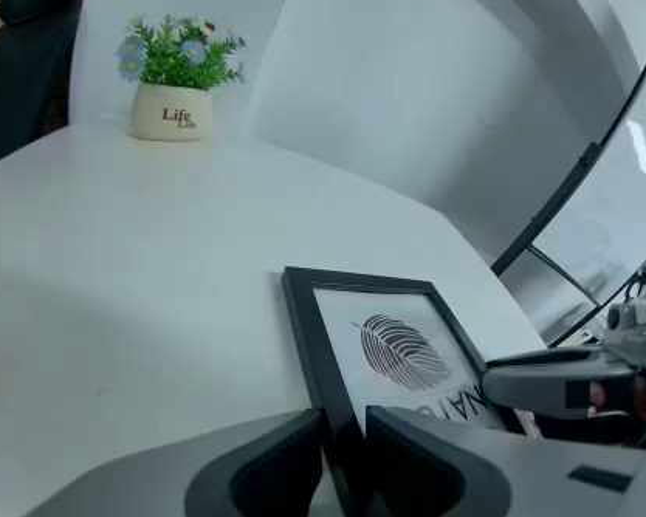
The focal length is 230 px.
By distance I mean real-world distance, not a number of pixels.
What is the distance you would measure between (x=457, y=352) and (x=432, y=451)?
0.452 ft

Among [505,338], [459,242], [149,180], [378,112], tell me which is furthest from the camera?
[378,112]

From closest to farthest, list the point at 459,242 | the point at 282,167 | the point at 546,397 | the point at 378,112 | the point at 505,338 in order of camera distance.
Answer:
1. the point at 546,397
2. the point at 505,338
3. the point at 282,167
4. the point at 459,242
5. the point at 378,112

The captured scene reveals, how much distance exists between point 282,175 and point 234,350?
0.27 meters

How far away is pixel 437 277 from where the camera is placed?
0.27 metres

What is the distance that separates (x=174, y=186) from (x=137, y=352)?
177mm

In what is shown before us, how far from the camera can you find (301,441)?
0.08 metres

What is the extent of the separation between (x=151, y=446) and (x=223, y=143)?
0.41 m

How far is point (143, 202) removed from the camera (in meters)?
0.18

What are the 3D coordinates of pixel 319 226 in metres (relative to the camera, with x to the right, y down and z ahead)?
(-0.003, -0.034, 0.251)

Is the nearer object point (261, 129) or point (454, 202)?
point (261, 129)

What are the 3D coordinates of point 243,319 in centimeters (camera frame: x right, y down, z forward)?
(-4.6, 3.5, 12.9)

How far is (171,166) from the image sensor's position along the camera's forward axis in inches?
9.54

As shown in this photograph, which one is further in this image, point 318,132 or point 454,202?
point 454,202

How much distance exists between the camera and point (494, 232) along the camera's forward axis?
0.84 m

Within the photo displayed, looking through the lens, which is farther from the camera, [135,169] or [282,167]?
[282,167]

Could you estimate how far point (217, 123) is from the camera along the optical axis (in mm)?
377

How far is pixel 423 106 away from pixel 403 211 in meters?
0.37

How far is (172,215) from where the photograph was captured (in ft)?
0.58

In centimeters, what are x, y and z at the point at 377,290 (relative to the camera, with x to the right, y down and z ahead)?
(4.5, 2.6, 18.8)

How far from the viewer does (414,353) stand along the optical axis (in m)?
0.15

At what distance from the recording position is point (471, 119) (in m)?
0.58

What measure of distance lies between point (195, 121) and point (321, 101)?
0.35m
